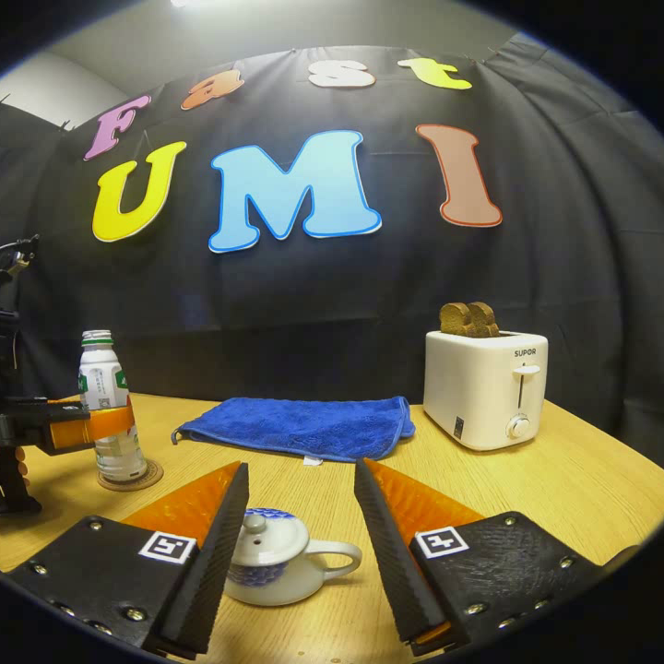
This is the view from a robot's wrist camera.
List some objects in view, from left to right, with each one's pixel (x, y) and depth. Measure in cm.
colorful letter: [109, 224]; 64.8 cm
colorful letter: [326, 165]; 52.9 cm
blue towel: [349, 432]; 37.6 cm
colorful letter: [468, 202]; 48.4 cm
white toaster: [488, 393]; 28.5 cm

